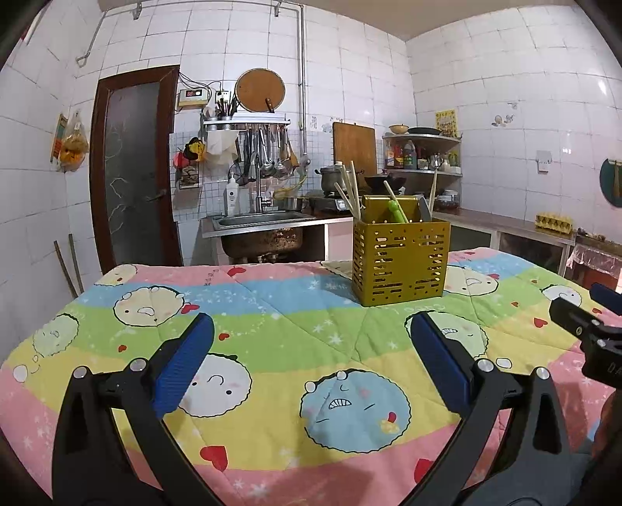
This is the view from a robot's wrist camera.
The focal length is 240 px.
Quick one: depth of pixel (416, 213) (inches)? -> Depth: 16.0 inches.
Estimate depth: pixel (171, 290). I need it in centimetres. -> Estimated at 39.4 centimetres.
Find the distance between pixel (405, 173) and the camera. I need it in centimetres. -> Pixel (405, 173) sits about 205.8 centimetres away.
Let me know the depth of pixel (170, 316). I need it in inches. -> 12.1 inches from the camera.
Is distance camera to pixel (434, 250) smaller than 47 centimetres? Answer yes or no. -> Yes
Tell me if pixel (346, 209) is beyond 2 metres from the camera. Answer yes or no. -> No
